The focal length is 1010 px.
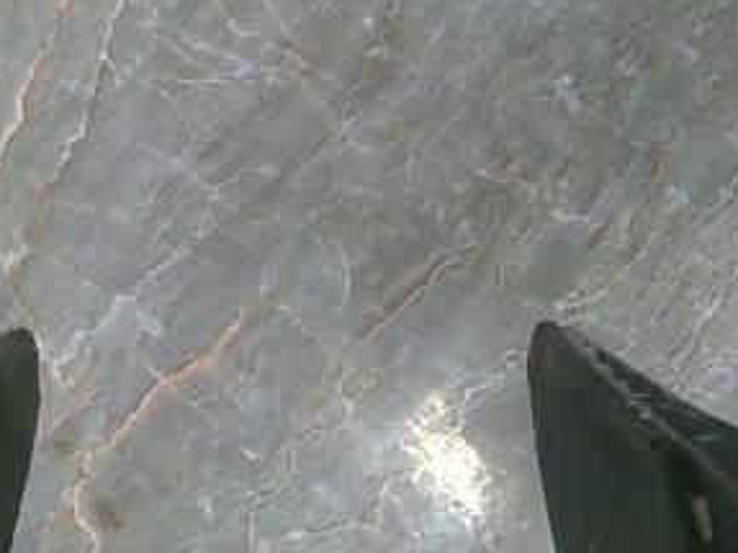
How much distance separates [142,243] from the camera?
11.78 inches

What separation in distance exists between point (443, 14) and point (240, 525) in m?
0.16

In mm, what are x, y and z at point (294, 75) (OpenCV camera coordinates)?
(-22, -58, 289)

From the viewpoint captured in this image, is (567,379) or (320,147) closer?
(567,379)

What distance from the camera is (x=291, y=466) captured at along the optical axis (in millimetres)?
292

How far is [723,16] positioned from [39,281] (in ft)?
0.69

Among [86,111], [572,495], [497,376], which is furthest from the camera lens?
[86,111]

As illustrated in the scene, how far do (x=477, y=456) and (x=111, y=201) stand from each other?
0.427 feet

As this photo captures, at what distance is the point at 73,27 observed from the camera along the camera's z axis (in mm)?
302

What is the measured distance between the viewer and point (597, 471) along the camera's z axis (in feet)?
0.39

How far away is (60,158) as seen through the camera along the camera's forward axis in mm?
304

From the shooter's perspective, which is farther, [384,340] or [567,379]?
[384,340]

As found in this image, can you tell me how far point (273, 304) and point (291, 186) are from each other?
35 millimetres

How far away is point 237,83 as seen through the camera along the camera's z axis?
292 mm

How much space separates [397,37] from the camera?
0.28 m

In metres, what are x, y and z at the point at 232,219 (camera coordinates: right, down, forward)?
(-0.040, -0.017, 0.294)

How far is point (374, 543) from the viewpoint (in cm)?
28.8

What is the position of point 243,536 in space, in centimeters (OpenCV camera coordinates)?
(-3.7, 7.5, 29.5)

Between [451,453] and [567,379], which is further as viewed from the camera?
[451,453]

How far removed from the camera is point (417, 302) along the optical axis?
0.28 meters

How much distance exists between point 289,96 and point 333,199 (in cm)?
3.3

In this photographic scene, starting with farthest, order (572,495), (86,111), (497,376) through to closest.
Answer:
1. (86,111)
2. (497,376)
3. (572,495)

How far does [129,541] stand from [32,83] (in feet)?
0.47
